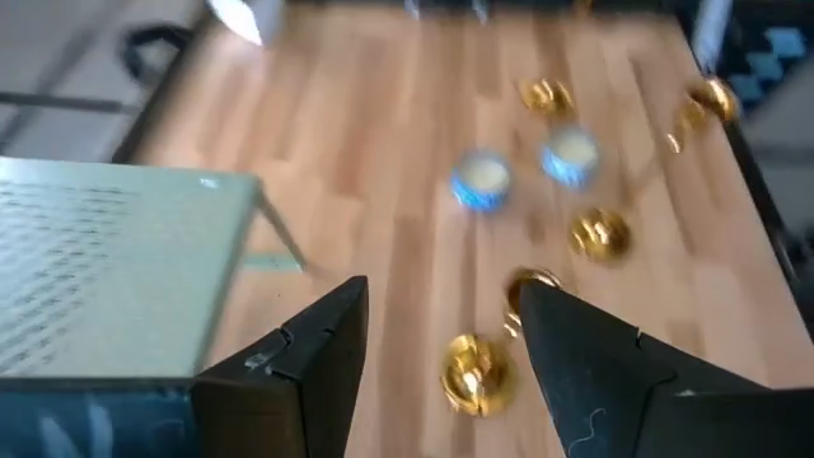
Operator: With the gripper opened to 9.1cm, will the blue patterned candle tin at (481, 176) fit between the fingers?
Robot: Yes
